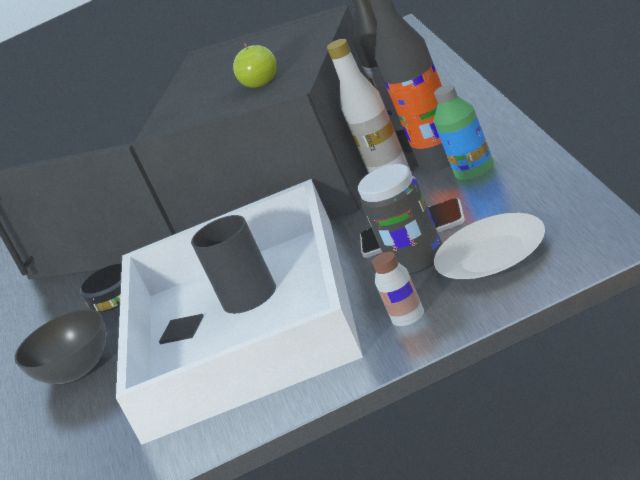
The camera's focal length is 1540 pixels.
depth of the can at pixel column 103, row 289 (feet): 7.5
depth of point column 462, row 79 (feet): 8.3
depth of the bottle at pixel column 397, row 290 (feet): 6.3
depth of point column 325, row 328 (feet): 6.2
depth of the jar at pixel column 400, row 216 (feet): 6.5
depth of the tile at pixel column 181, row 329 (feet): 7.0
point column 460, row 126 observed depth (feet): 7.1
the can at pixel column 103, row 289–the jar at pixel column 400, row 216 distance (feet): 1.7
